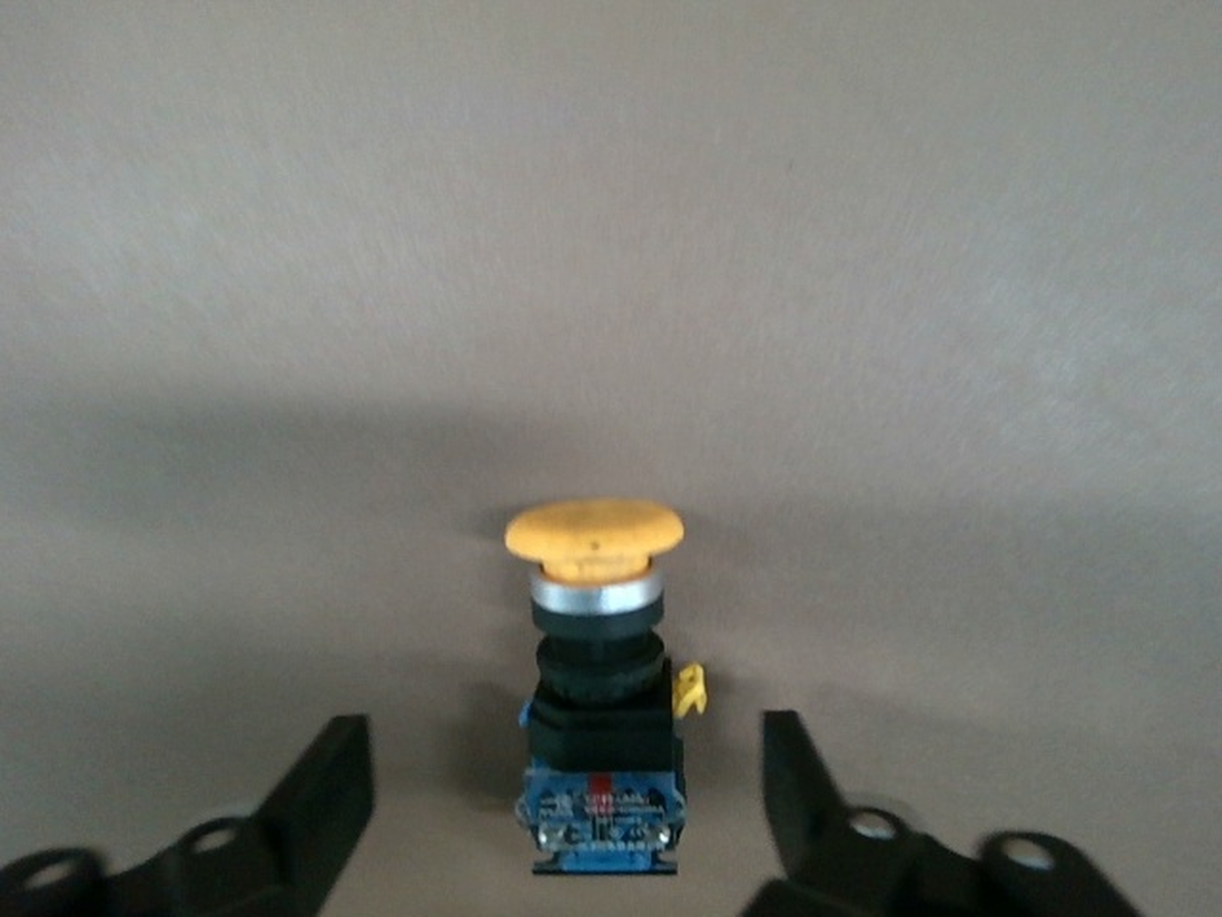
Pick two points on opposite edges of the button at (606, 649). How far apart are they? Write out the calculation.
Real size ≈ 8.2 cm
Endpoints: (600, 498), (616, 874)
Size in the image = √((616 − 600)² + (874 − 498)²) = 376 px
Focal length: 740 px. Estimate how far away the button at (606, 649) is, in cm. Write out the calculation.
Distance from the camera = focal length × real size / size in the image = 740 × 8.2 / 376 = 16.1 cm
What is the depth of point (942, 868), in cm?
10.4
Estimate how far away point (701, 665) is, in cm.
18.0
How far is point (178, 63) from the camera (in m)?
0.176
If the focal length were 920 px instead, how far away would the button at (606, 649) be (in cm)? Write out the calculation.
Distance from the camera = focal length × real size / size in the image = 920 × 8.2 / 376 = 20.1 cm
